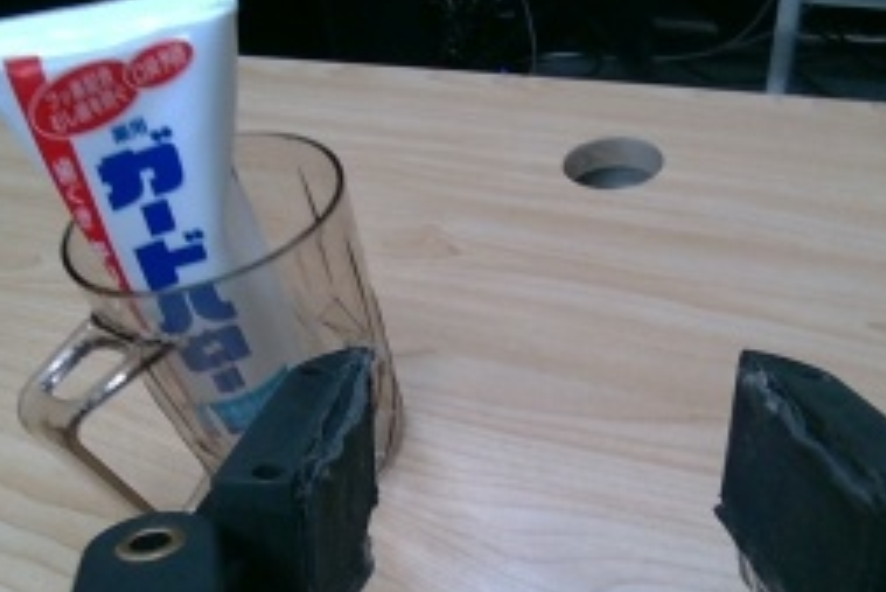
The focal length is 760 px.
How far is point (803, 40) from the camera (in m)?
1.778
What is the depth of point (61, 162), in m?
0.168
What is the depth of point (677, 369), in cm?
27.7
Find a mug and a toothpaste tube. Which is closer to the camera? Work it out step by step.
Mug: pixel (295, 296), depth ≈ 19.4 cm
Toothpaste tube: pixel (106, 75), depth ≈ 16.1 cm
Depths: 16.1 < 19.4
Closer: toothpaste tube
